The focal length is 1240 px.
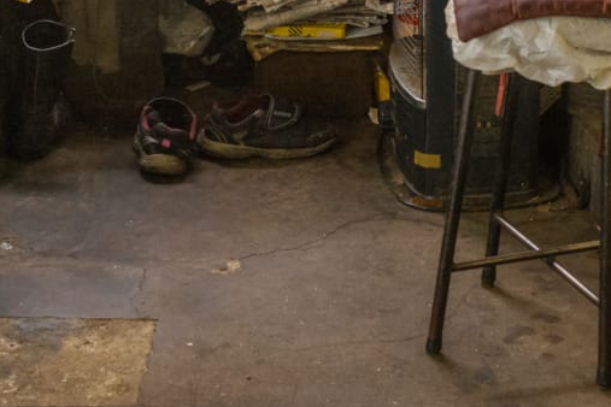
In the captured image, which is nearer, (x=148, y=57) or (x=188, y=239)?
(x=188, y=239)

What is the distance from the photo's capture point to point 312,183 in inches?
136

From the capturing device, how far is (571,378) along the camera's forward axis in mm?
2566

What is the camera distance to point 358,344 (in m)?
2.65

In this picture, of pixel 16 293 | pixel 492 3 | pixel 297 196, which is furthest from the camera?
pixel 297 196

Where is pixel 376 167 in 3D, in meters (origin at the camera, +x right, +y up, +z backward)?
(0.20, 0.10, -3.55)

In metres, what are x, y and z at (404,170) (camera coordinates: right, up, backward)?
(0.27, 0.09, -3.39)

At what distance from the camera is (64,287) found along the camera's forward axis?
2.84 metres

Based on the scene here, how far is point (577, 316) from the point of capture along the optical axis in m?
2.81

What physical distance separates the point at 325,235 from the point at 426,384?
0.71 metres

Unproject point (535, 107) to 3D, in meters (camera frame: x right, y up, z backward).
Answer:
(0.59, 0.25, -3.24)

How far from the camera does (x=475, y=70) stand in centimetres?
240

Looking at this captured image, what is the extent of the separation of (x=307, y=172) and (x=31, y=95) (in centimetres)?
82

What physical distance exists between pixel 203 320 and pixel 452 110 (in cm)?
90

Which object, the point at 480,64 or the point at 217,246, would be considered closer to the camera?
the point at 480,64

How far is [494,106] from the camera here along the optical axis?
3202 mm

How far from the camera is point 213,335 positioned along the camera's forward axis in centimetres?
266

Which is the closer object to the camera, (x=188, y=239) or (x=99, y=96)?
(x=188, y=239)

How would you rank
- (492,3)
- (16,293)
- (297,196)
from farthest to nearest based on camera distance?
1. (297,196)
2. (16,293)
3. (492,3)

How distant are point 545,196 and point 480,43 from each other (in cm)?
109

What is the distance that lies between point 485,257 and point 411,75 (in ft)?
1.95

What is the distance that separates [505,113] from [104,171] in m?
1.26

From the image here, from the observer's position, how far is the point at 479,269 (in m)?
2.92
